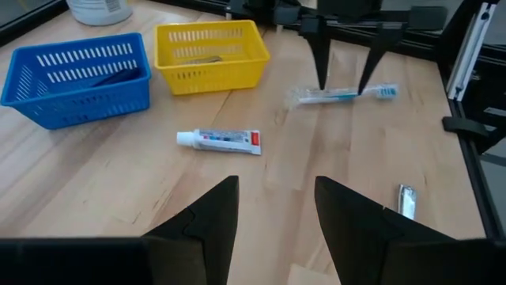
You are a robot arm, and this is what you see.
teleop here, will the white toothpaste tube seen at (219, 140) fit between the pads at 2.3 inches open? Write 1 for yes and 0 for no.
1
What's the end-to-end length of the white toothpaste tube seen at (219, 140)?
3.9 inches
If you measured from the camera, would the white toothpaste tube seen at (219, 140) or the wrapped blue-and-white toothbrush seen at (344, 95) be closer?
the white toothpaste tube
